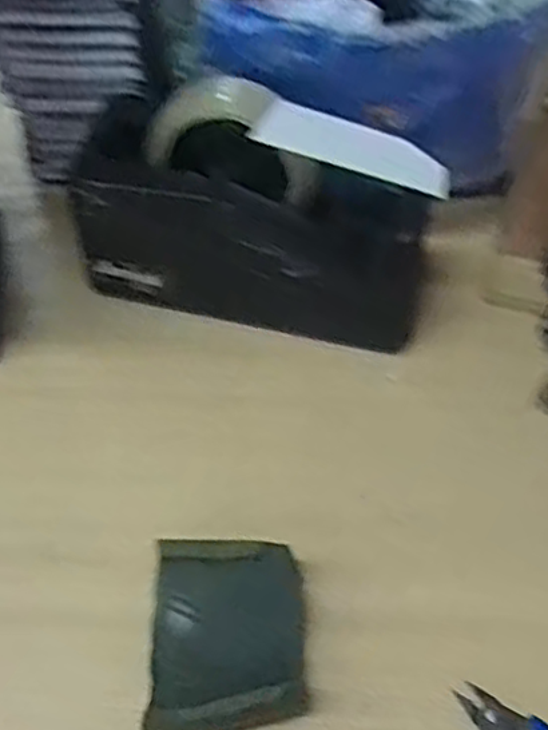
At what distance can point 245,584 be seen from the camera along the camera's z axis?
366 mm

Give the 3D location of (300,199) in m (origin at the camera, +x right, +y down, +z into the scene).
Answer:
(0.013, -0.091, 0.468)

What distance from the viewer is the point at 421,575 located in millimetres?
412

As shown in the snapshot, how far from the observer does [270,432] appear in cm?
45.1

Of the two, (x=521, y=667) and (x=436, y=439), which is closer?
(x=521, y=667)

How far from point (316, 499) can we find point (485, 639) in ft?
0.368

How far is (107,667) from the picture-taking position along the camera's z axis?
1.231 feet

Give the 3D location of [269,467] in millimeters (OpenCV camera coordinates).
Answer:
(-3, 57, 440)

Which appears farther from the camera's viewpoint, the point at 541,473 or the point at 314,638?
the point at 541,473

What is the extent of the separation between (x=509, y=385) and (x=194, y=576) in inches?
8.74

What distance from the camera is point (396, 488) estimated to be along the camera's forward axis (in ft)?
1.454

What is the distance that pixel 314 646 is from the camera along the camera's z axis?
38.1 cm

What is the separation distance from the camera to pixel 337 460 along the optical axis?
447 mm

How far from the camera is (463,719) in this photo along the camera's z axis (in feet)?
1.185

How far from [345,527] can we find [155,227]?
0.670 feet

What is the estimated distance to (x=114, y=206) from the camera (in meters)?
0.463

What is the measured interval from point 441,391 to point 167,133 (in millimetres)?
213

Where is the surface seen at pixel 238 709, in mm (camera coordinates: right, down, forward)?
(-15, 150, 330)

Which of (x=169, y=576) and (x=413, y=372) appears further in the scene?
(x=413, y=372)

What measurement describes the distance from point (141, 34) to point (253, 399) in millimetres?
214

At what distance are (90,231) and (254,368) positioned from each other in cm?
12.5
